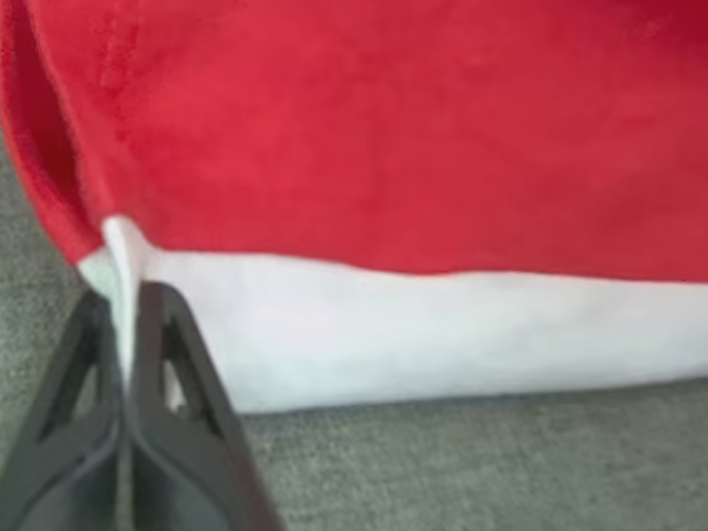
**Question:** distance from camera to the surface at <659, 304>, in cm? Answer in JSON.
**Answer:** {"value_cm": 14.0}

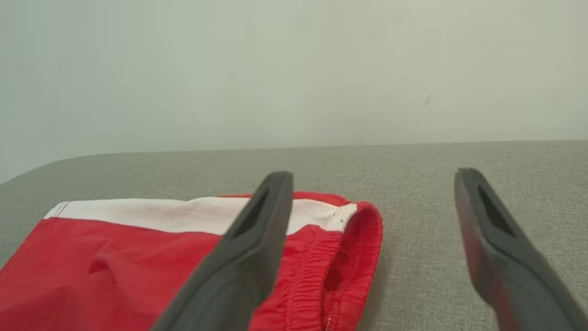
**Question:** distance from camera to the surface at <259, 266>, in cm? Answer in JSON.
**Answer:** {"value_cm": 8.6}

